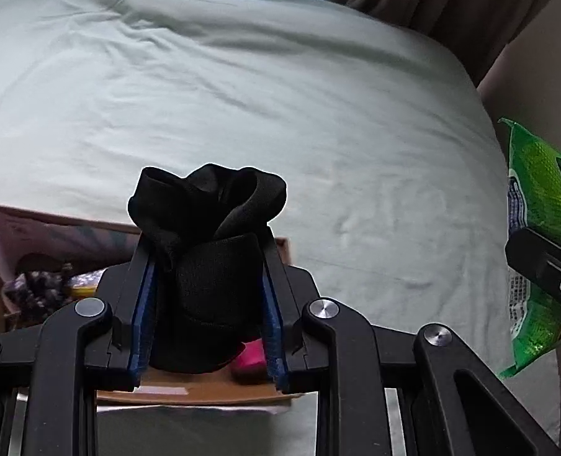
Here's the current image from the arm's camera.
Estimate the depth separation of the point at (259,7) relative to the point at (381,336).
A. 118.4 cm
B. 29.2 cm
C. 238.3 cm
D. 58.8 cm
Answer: D
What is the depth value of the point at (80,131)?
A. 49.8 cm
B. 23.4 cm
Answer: A
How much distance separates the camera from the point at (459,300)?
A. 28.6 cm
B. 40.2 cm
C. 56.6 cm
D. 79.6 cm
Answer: C
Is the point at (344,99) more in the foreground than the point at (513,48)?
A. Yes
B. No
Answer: A
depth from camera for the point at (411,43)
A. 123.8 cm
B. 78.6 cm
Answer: B
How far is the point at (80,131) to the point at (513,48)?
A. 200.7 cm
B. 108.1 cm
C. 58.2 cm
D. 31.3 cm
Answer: B
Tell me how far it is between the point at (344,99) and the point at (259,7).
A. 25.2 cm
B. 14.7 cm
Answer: A
